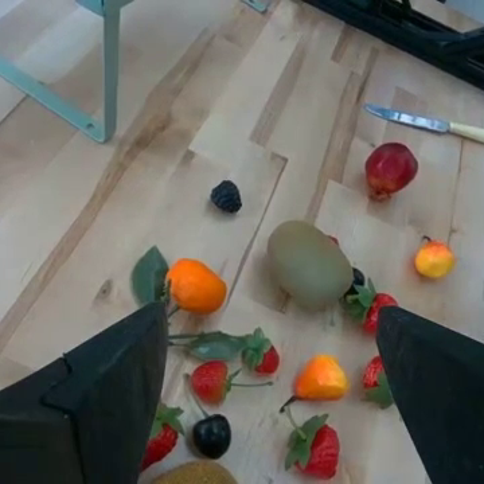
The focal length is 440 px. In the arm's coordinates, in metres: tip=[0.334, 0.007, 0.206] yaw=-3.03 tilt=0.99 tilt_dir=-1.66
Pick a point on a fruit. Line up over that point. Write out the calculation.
Fruit: pixel (390, 163)
Spot straight below the gripper: (164, 450)
Gap right in the image ≈ 0.182 m
Gap up in the image ≈ 0.247 m
Image right, in the arm's axes = (cos(yaw), sin(yaw)) = (cos(-3.03), sin(-3.03)) = (-0.994, -0.111)
Image up, in the arm's axes = (-sin(yaw), cos(yaw)) = (0.111, -0.994)
Move = gap right × image right + gap up × image up = 0.182 × (-0.994, -0.111) + 0.247 × (0.111, -0.994) = (-0.153, -0.266) m
Goal = tip + move = (0.334, 0.007) + (-0.153, -0.266) = (0.181, -0.259) m
Distance to move = √((-0.153)² + (-0.266)²) = 0.307 m
Lined up before the move (within 0.02 m)? 0.307 ≥ 0.02, so no
